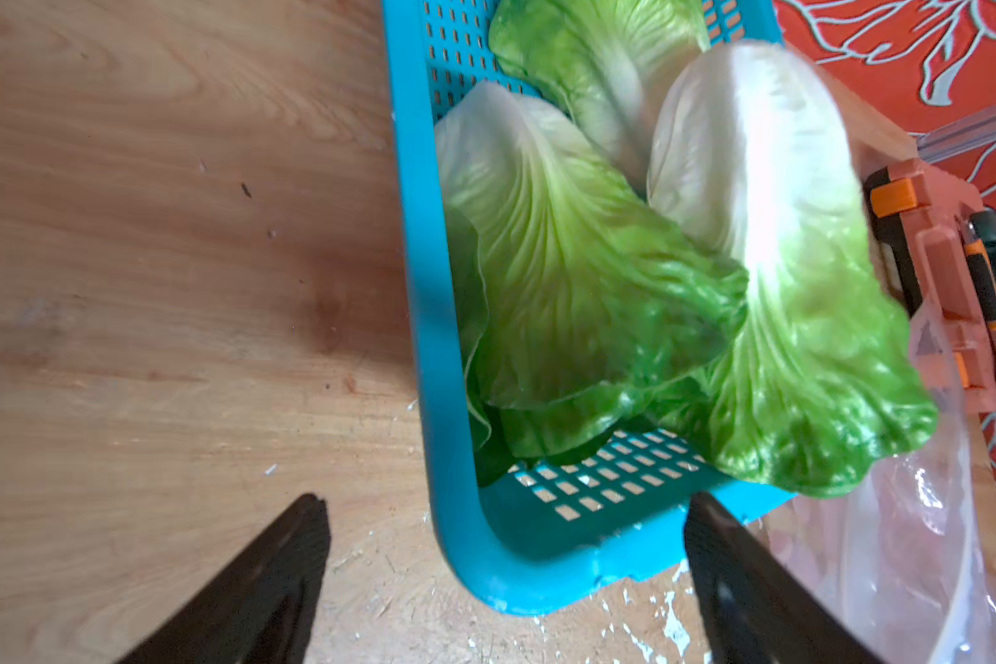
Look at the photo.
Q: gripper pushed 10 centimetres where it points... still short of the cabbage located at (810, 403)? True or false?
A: False
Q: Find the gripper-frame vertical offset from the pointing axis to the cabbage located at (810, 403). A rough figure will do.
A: 3 centimetres down
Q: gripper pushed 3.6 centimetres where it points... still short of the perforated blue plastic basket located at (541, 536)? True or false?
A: False
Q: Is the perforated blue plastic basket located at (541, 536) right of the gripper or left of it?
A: Right
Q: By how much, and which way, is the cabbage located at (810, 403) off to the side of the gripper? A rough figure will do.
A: 11 centimetres to the right
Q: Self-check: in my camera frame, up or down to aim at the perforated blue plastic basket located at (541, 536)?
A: Down
